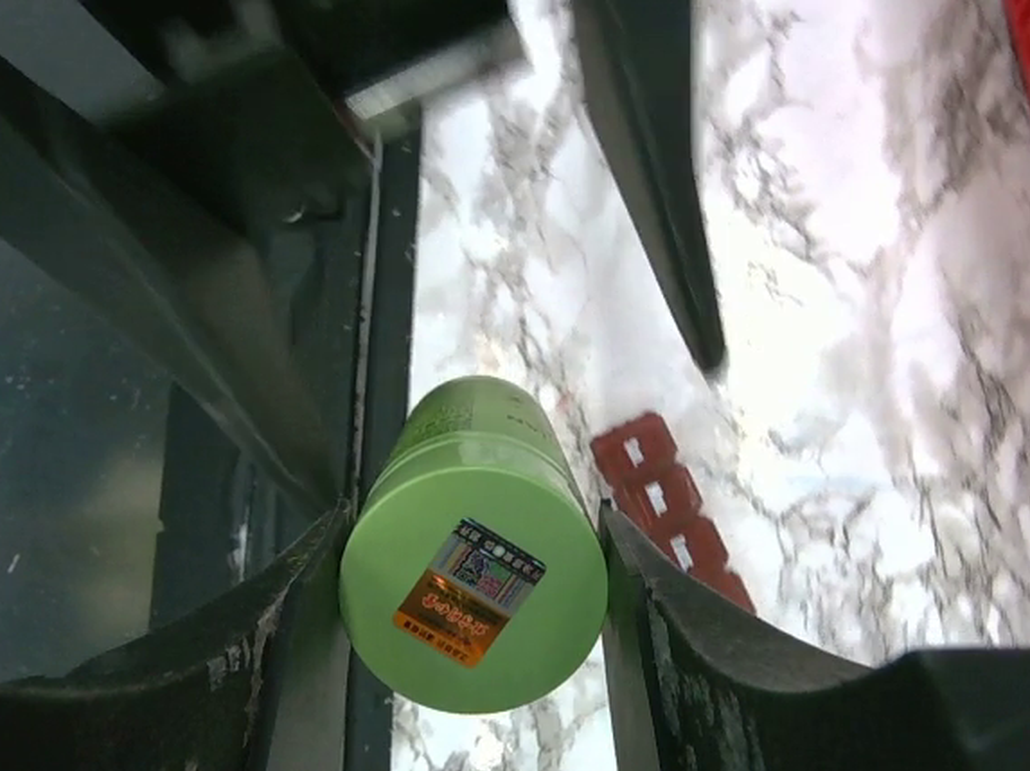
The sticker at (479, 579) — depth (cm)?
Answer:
12.6 centimetres
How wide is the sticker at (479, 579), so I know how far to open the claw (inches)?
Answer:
0.7 inches
